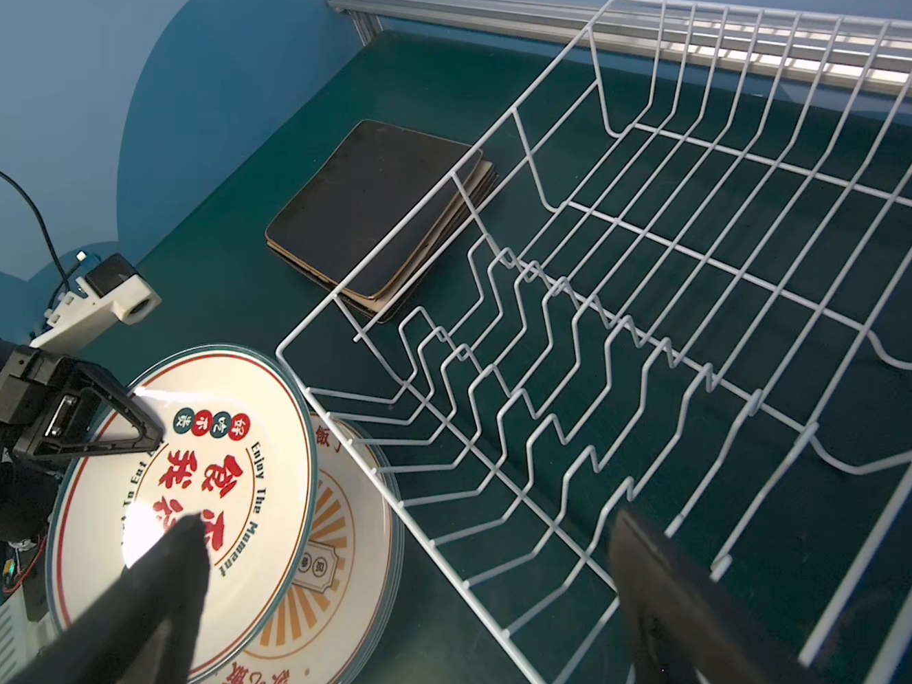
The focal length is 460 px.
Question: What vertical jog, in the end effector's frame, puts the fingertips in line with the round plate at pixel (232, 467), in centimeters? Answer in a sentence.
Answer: The up/down offset of the round plate at pixel (232, 467) from the tool axis, in the gripper's own frame, is 15.9 cm down.

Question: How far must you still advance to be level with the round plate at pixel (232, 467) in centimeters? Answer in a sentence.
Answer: In the pointing direction, the distance still to close between the jaws and the round plate at pixel (232, 467) is 16.5 cm.

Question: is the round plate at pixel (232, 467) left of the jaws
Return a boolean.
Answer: true

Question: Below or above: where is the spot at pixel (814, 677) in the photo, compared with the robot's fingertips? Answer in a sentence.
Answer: The spot at pixel (814, 677) appears below the robot's fingertips in the photo.

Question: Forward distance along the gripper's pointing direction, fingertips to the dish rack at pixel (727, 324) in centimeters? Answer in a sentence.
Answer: To be level with the dish rack at pixel (727, 324), the gripper must still advance 23.1 cm.

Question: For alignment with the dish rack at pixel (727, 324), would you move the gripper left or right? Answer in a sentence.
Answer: In the photo, the dish rack at pixel (727, 324) is found to the right of the gripper.

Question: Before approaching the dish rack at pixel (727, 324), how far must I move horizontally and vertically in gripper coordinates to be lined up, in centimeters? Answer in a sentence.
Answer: The sideways and vertical offset from the gripper's axis to the dish rack at pixel (727, 324) is 24.1 cm right and 9.2 cm down.

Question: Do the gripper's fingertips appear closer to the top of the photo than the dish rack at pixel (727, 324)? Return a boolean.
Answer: False.

